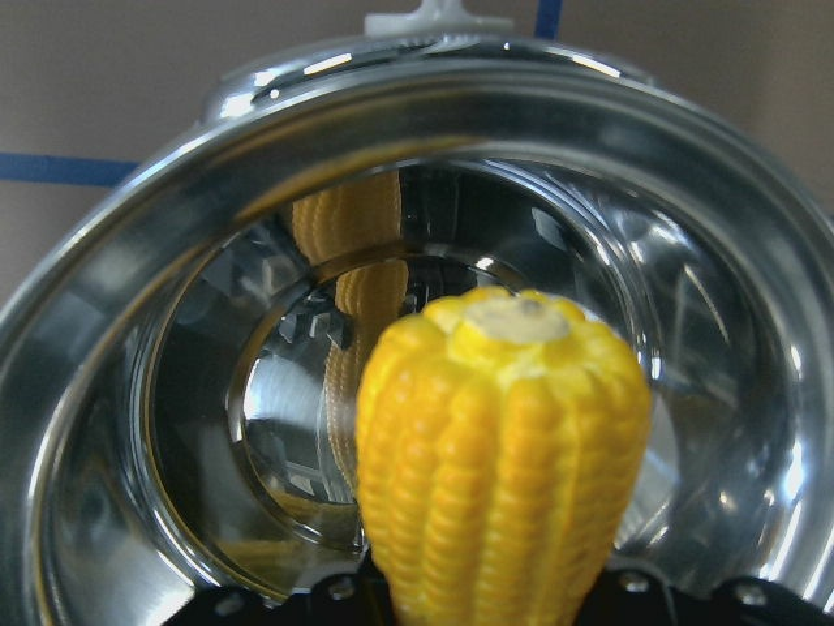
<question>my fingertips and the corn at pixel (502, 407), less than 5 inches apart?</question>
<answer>yes</answer>
